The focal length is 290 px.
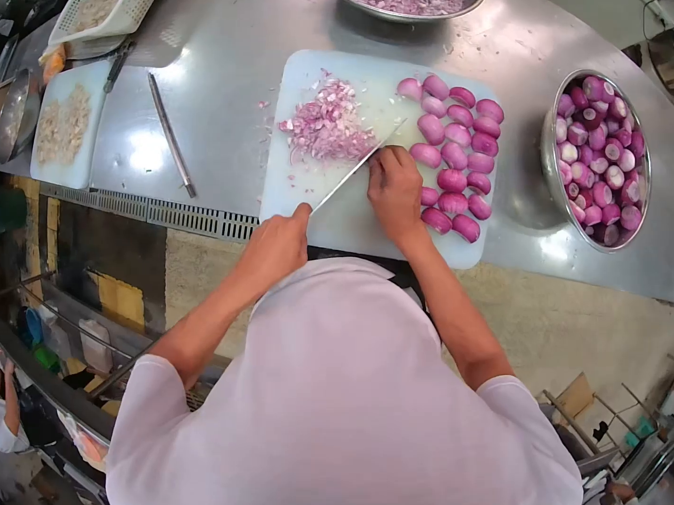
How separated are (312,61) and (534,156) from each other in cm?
47.5

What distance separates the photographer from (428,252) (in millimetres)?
395

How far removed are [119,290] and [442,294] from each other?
2.084 metres

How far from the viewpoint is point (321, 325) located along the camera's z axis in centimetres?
29.7

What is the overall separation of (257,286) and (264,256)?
38mm

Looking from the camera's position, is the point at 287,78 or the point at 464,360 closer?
the point at 464,360

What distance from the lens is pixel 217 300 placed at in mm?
341

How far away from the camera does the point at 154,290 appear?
61.85 inches

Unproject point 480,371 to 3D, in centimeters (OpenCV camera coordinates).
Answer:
(20.2, 17.0, 34.8)

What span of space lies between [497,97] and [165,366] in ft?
2.260

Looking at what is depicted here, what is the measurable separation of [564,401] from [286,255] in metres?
2.636

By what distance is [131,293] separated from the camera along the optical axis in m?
1.610

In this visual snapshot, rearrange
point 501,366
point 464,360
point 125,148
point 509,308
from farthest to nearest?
point 509,308
point 125,148
point 464,360
point 501,366

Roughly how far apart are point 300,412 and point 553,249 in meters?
0.610

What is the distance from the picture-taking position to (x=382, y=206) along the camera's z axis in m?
0.395

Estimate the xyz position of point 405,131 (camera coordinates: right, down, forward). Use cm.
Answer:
(11.4, -20.2, 44.5)

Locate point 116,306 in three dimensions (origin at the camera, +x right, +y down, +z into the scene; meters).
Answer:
(-1.615, 0.411, 1.642)

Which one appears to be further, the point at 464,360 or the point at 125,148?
the point at 125,148

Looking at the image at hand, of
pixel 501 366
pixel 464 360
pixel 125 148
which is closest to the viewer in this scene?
pixel 501 366

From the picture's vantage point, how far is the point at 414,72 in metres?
0.427

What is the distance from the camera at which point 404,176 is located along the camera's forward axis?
373mm

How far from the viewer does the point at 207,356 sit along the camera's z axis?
342mm
